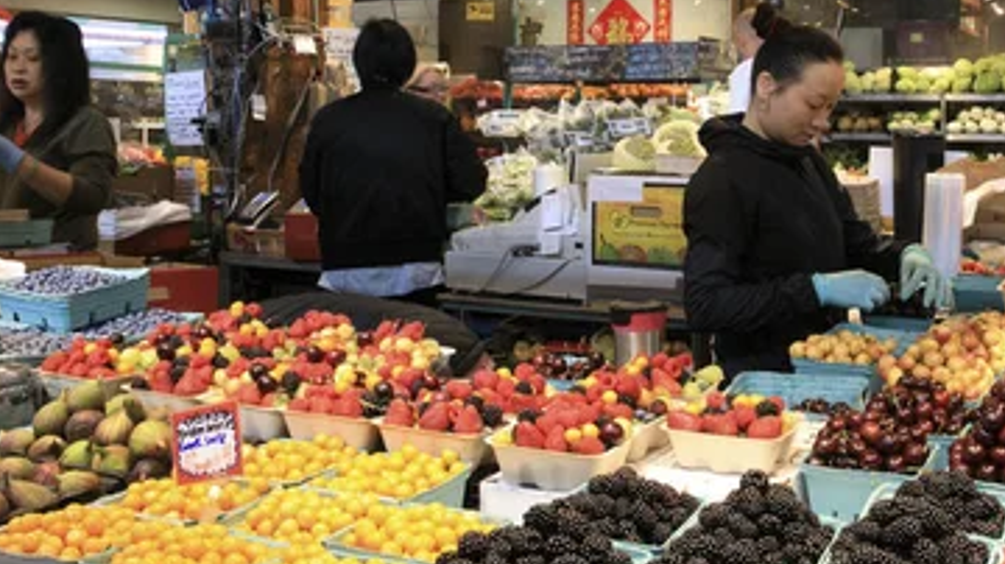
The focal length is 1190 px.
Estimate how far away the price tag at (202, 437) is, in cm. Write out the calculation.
Edges: (206, 404), (206, 481)
Physical span ≈ 15.2 cm
Span in pixels = 481 - 404 = 77 px
Depth = focal length × physical span / span in pixels = 1190 × 15.2 / 77 = 234.9 cm
